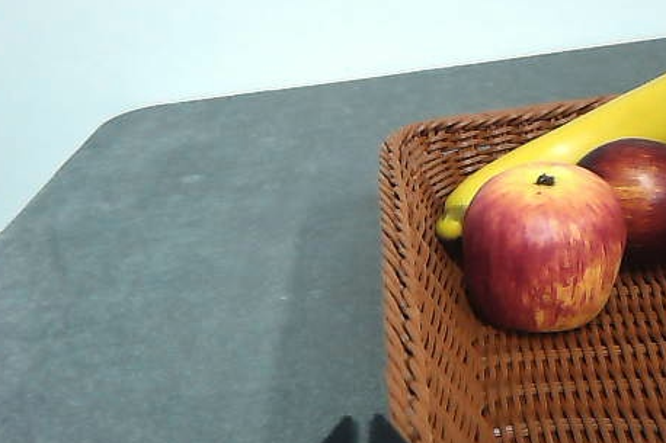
Is the red-yellow apple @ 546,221 to the left or right of the woven basket @ 649,435 in the image? Answer in JSON.
Answer:
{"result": "left"}
For the red-yellow apple to reach the woven basket @ 649,435, which vertical direction in the image does it need to move? Answer in JSON.
Answer:
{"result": "down"}
Does the red-yellow apple have a width smaller than 2 inches? Answer in JSON.
Answer:
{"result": false}
